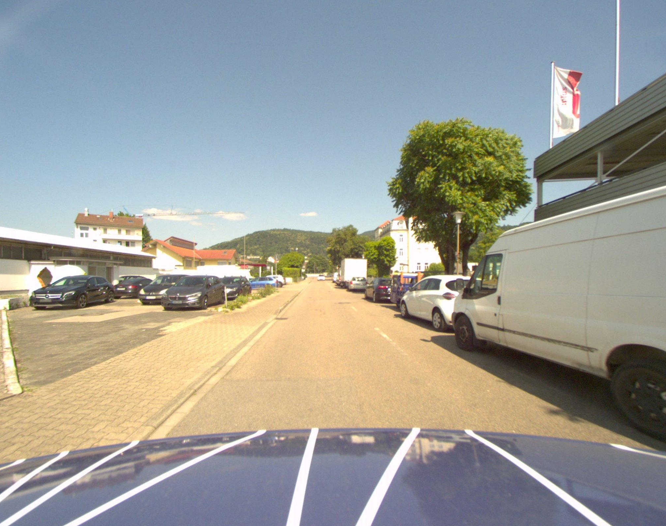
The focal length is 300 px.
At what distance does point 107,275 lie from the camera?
70.5ft

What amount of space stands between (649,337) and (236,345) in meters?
6.84

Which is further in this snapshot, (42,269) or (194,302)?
(42,269)

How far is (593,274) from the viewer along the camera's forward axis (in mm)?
3507

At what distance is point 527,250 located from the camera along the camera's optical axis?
15.2ft

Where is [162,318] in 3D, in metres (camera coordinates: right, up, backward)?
(-6.54, -2.12, -10.90)

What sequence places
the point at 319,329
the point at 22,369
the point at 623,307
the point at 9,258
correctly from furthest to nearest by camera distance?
the point at 9,258
the point at 319,329
the point at 22,369
the point at 623,307

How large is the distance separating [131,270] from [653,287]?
3390cm

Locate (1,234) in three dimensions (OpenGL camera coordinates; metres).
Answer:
(-20.65, 1.78, -17.44)

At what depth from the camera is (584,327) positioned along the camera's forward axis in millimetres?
3503

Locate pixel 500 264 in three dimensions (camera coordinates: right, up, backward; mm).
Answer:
(2786, -44, -5226)

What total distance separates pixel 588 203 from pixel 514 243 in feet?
45.5

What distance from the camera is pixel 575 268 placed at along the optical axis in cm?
374

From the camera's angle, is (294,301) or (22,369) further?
(294,301)

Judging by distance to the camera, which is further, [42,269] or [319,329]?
[42,269]

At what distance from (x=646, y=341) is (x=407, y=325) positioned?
737 centimetres

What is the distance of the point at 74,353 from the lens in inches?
236

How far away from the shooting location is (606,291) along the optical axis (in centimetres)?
331

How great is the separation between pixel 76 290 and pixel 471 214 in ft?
67.2

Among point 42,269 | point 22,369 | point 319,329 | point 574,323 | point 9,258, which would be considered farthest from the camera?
point 42,269

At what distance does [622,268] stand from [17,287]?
86.0ft

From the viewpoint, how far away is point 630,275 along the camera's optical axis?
10.2ft

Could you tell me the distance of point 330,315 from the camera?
12337mm
